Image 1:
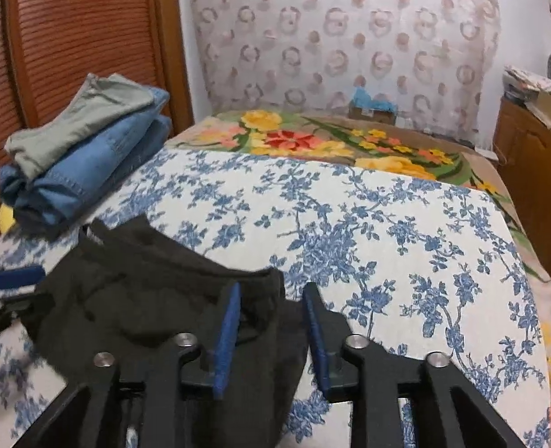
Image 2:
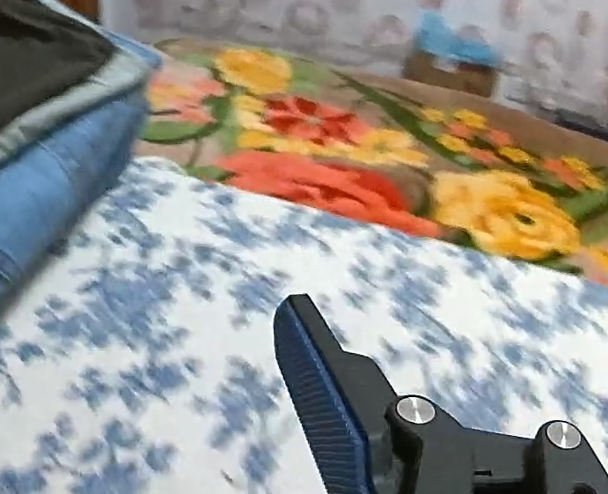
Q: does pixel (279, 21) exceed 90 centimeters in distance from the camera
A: yep
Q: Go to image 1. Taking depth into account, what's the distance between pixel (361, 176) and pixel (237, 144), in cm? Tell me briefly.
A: Around 82.8 centimeters, point to point.
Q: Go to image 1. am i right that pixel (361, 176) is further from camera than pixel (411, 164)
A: nope
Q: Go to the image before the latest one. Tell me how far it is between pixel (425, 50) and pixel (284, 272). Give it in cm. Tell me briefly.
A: Roughly 193.9 centimeters.
